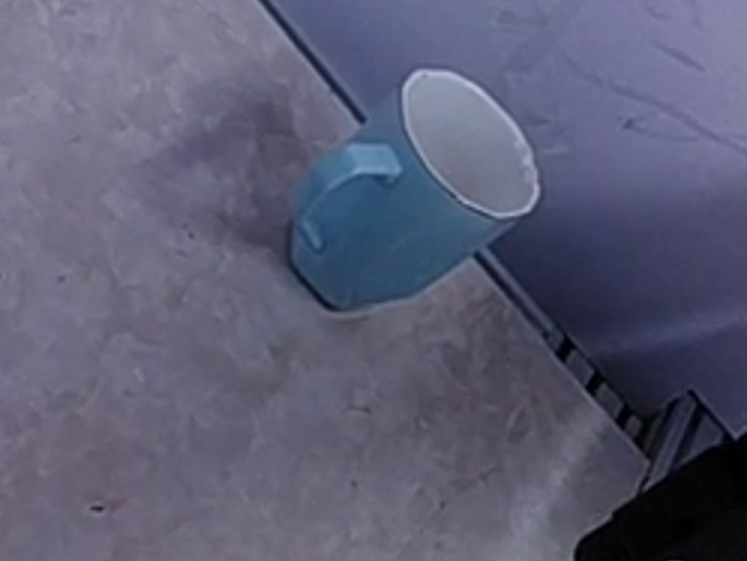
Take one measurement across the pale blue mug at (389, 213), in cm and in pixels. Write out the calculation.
True size ≈ 12.7 cm
Endpoints: (310, 283), (506, 111)
Size in pixels = sqrt((506 - 310)^2 + (283 - 111)^2) = 261 px
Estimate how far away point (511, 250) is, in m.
0.72
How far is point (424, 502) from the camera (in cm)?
48.4
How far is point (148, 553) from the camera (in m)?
0.37
